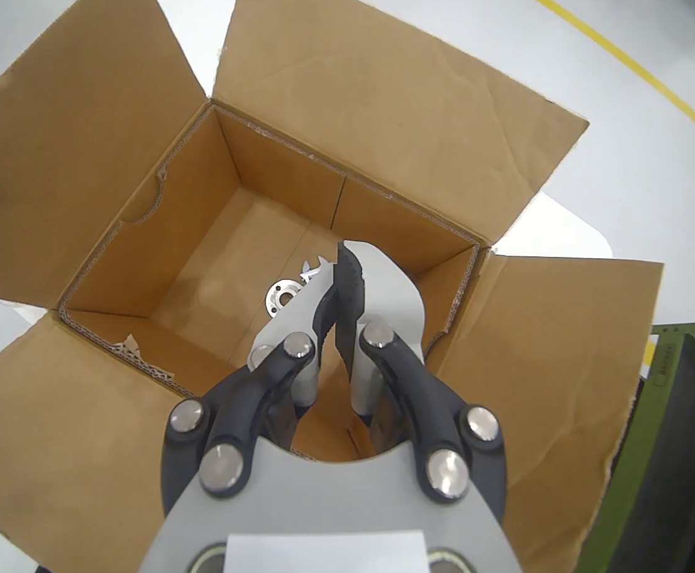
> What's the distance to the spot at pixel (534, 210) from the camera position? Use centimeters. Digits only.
47.9
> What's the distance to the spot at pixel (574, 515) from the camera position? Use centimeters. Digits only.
15.2
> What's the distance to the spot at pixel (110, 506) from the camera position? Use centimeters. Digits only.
18.1
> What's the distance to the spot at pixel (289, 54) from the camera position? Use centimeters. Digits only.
23.8
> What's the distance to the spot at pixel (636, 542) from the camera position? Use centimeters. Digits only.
57.7
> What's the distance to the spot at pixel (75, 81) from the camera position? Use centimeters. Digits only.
16.5
